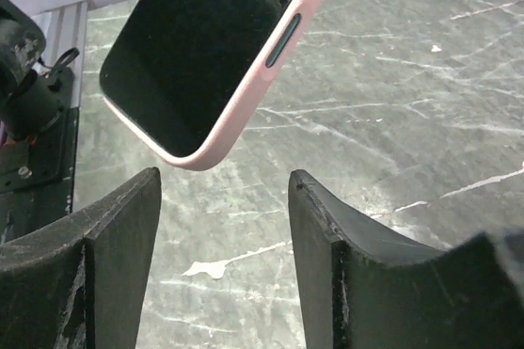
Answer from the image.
Looking at the image, how far left or right of the fingertips is the black-screened phone @ (220, 26)? Use cm. 0.1 left
What distance along the pointing axis separates the jaws from the black-screened phone @ (220, 26)? Use cm. Leave out the unit. 3.2
